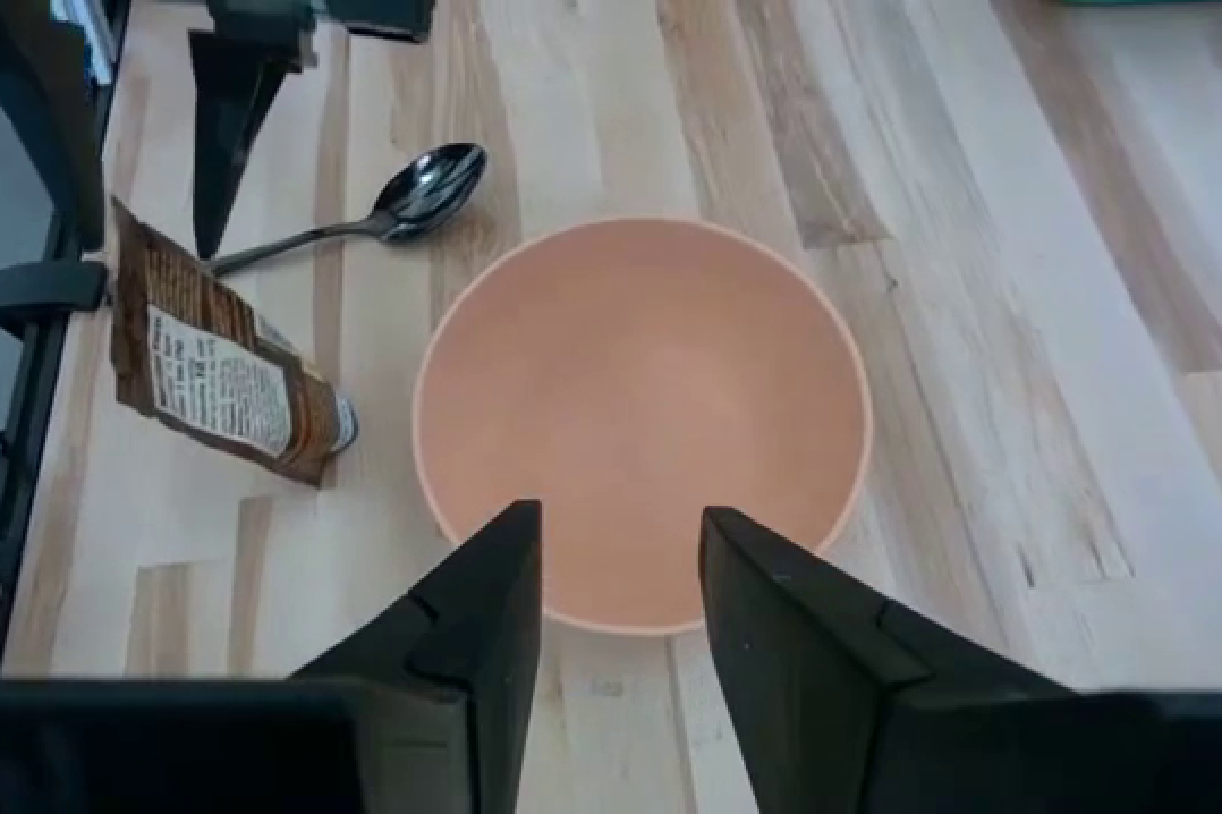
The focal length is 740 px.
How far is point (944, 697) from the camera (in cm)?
5.5
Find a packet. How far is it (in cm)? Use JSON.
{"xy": [216, 375], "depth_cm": 25.4}
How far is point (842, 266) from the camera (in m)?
0.338
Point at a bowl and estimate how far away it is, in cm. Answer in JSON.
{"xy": [642, 384], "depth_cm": 30.6}
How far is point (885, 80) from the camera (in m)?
0.379
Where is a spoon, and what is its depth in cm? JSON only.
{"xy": [427, 191], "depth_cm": 34.9}
